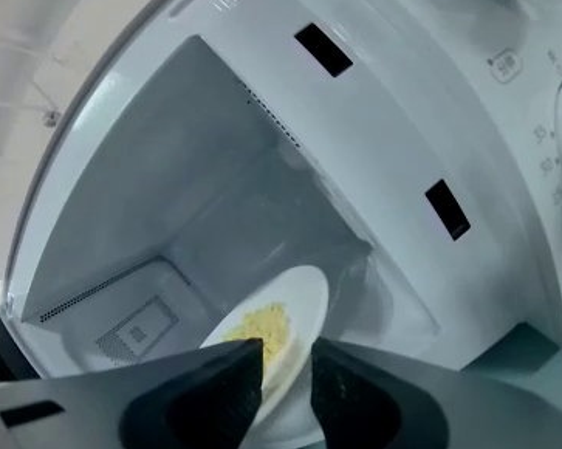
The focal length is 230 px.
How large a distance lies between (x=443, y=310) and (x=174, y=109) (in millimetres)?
173

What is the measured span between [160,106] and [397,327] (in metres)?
0.178

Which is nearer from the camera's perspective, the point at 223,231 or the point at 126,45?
the point at 126,45

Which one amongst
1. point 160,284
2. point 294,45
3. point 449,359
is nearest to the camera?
point 294,45

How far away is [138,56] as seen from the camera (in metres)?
0.085

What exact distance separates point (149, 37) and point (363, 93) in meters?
0.098

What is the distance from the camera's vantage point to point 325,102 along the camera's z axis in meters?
0.080

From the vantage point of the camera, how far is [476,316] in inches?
3.53

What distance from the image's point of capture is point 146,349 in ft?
0.905

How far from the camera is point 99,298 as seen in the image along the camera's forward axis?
246mm

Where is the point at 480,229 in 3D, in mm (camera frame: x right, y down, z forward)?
(83, 2, 80)

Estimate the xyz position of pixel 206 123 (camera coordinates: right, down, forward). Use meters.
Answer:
(-0.055, -0.075, 0.161)

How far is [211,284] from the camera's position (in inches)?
16.05

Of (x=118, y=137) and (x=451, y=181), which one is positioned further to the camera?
(x=118, y=137)

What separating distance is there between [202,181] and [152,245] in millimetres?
139

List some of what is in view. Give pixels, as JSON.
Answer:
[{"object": "plate", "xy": [307, 293]}]

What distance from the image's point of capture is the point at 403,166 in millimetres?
81

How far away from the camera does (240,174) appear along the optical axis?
348mm
